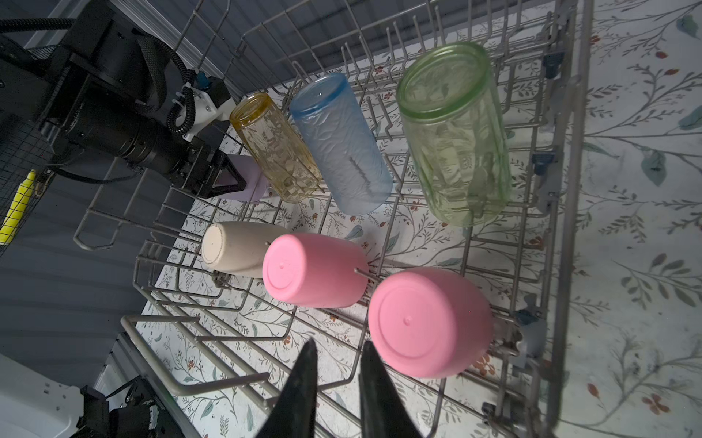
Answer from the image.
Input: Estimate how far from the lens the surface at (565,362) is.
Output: 8.2 in.
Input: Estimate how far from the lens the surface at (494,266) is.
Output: 10.2 in.
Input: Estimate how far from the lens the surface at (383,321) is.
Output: 6.3 in.
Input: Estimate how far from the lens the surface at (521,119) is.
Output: 11.8 in.
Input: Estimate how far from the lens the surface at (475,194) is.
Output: 8.0 in.
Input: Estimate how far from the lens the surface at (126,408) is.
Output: 17.2 in.
